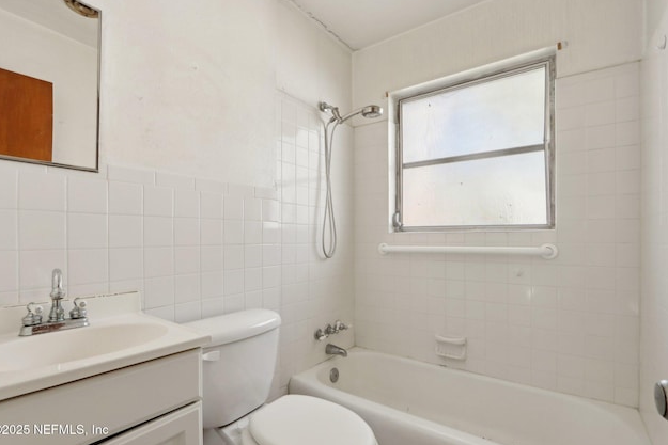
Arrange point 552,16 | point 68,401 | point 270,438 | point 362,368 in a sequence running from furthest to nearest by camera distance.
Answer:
point 362,368, point 552,16, point 270,438, point 68,401

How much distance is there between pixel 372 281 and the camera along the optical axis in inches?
87.2

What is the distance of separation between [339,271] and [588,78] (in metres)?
1.62

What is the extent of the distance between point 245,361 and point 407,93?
1827mm

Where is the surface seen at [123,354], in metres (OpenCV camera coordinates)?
(-0.44, 0.28, 0.71)

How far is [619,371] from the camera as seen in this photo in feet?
4.91

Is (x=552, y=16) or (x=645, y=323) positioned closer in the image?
(x=645, y=323)

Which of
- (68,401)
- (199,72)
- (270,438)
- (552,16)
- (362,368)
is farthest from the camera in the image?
(362,368)

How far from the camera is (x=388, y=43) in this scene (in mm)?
2178

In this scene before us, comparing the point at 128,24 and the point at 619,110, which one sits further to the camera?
the point at 619,110

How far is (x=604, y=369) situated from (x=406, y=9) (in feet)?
6.77

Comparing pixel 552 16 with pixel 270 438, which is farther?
pixel 552 16

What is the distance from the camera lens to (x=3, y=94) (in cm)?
90

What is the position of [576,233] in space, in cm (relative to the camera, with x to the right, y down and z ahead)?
(113, 5, 158)

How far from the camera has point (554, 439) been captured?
5.04ft

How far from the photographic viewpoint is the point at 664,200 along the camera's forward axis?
1.14m

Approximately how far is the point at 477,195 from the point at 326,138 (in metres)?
0.95

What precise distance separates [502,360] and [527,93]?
1420 millimetres

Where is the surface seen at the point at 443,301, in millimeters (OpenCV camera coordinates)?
(626, 455, 1940)

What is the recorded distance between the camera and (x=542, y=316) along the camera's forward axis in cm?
166

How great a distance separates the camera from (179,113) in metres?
1.30

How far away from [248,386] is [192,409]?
44 cm

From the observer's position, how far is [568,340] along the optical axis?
63.2 inches
